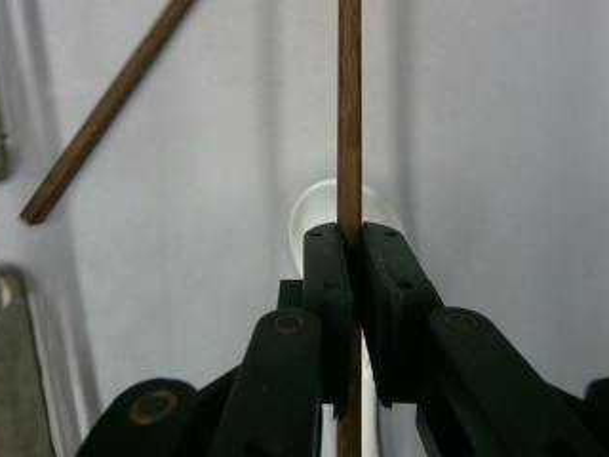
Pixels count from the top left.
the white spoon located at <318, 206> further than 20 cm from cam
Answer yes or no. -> no
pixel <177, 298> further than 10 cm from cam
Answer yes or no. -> yes
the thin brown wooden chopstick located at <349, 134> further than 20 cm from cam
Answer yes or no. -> no
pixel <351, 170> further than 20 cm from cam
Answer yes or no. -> no
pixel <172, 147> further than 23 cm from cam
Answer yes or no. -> no
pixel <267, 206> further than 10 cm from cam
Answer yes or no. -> yes
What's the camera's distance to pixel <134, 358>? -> 17.7 cm
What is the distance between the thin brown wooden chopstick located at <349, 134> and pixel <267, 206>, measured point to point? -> 8.3 cm
